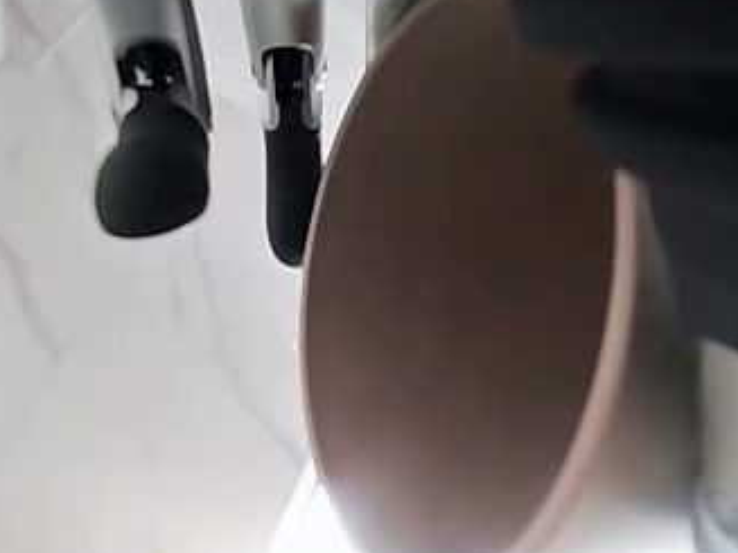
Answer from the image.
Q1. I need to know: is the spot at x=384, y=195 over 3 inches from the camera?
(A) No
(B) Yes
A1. B

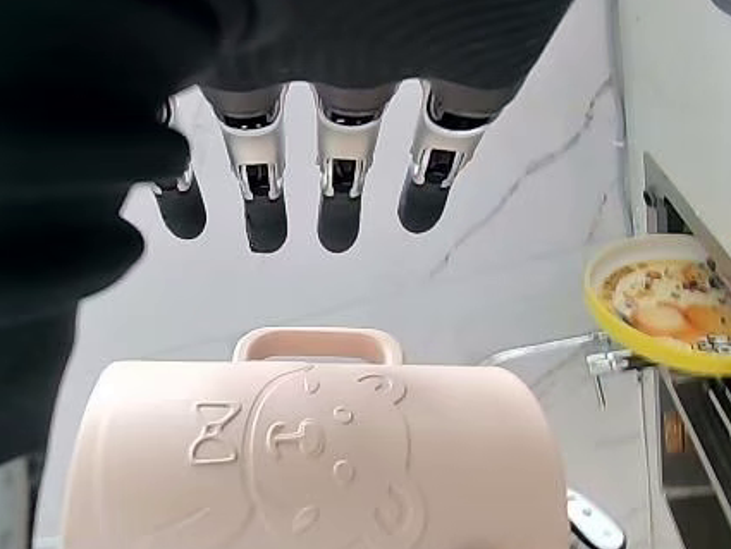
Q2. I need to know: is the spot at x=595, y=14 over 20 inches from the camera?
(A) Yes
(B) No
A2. A

